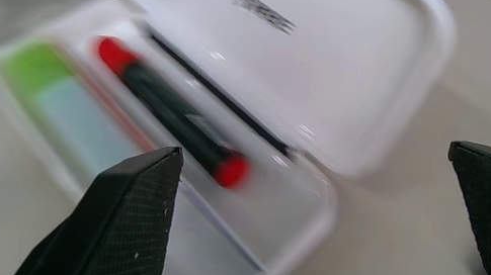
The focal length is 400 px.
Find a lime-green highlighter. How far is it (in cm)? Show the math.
Position in the image: (56, 99)
Edge pixels: (40, 130), (90, 92)
Span in pixels = sqrt((90 - 40)^2 + (130 - 92)^2) = 63 px
Real span: about 3.5 cm
Distance from the camera = focal length * real span / span in pixels = 400 * 3.5 / 63 = 22.2 cm
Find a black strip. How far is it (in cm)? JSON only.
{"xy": [160, 40], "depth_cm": 26.6}
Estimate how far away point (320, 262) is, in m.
0.183
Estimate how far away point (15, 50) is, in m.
0.266
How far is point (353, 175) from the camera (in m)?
0.205
